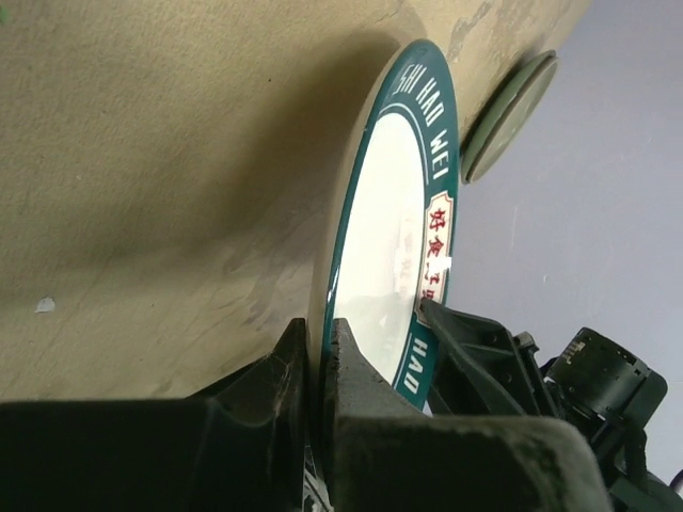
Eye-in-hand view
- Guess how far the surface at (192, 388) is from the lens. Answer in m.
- The camera is 0.24 m from the surface at (192, 388).
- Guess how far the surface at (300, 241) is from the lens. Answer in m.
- The camera is 0.23 m from the surface at (300, 241).
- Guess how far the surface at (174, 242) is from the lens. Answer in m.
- The camera is 0.14 m from the surface at (174, 242).
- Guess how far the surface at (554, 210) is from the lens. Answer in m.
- The camera is 0.57 m from the surface at (554, 210).
